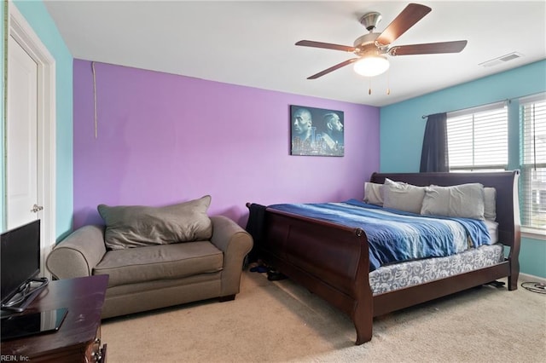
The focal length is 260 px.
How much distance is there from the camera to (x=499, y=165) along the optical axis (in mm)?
3133

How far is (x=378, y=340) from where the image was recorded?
1.83 metres

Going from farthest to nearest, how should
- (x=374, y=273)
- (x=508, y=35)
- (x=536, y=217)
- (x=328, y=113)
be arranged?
1. (x=328, y=113)
2. (x=536, y=217)
3. (x=508, y=35)
4. (x=374, y=273)

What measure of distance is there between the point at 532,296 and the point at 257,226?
2.79m

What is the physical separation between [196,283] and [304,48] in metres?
2.38

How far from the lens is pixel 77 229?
2.66 meters

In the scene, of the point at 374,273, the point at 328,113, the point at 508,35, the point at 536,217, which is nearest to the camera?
the point at 374,273

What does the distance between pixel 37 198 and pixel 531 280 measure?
4.72 meters

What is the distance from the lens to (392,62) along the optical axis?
9.29 ft

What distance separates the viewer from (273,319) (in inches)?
82.0

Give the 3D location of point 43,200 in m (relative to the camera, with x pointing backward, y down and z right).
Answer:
(-2.05, 0.15, -1.78)

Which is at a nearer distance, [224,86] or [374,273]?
[374,273]

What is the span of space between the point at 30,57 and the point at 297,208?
266cm

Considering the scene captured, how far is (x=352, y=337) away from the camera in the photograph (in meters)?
1.85

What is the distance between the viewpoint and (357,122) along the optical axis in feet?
14.5

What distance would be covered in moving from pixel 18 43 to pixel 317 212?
2706 mm

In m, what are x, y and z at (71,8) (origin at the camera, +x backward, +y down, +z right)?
(-1.94, -1.28, -1.48)

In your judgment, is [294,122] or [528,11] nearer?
[528,11]

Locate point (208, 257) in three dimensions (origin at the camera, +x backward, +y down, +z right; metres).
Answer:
(-2.32, 0.67, -0.56)

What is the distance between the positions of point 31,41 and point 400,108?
4.46 m

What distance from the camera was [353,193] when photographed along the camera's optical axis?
176 inches

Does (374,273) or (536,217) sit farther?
(536,217)

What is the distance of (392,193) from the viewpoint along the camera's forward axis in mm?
3475
